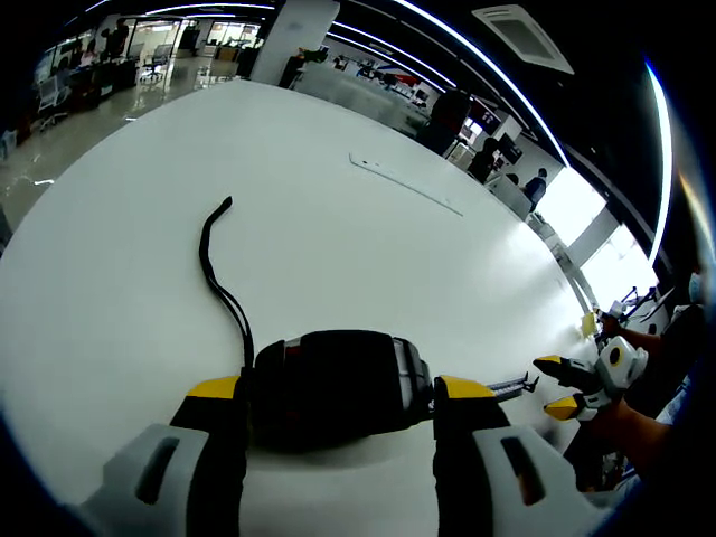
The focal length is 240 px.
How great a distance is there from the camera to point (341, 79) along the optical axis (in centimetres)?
76.4

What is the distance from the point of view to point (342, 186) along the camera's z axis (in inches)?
12.91

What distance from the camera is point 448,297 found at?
27.5 cm

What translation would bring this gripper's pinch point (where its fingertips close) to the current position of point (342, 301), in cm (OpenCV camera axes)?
(-1.0, -3.5, 8.5)

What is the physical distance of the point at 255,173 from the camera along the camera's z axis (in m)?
0.258

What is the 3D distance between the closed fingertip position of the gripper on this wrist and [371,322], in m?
0.087

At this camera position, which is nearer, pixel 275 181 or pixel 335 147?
pixel 275 181

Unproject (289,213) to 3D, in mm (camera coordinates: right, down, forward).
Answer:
(-65, -65, 240)

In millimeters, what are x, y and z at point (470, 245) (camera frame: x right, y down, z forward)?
(236, -56, 417)

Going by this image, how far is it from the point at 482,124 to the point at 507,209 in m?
2.618

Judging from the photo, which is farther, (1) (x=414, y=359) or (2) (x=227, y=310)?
(2) (x=227, y=310)

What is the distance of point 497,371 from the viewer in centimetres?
23.3

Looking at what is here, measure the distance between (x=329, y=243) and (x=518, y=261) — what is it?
0.607 m

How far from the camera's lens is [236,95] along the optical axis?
0.453 meters

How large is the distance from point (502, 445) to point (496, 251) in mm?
550

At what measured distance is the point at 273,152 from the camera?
12.17 inches

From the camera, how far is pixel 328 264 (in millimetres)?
219

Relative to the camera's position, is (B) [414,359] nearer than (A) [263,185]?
Yes

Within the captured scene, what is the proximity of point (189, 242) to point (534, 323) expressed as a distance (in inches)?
22.67

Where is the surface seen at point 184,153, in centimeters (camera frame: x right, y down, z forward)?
(-22.1, -16.0, 22.4)

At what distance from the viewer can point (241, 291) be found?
0.163 m

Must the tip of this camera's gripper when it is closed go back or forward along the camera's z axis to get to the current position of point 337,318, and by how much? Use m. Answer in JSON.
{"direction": "forward", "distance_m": 0.072}

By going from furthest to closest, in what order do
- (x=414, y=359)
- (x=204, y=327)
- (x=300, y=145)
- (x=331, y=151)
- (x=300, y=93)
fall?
(x=300, y=93)
(x=331, y=151)
(x=300, y=145)
(x=204, y=327)
(x=414, y=359)

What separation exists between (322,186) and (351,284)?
0.526 ft

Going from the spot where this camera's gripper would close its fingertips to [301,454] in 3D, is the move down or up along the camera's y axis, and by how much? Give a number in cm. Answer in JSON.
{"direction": "down", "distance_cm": 5.3}

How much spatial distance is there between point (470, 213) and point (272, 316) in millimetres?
590

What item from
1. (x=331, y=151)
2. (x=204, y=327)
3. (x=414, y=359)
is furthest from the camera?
(x=331, y=151)
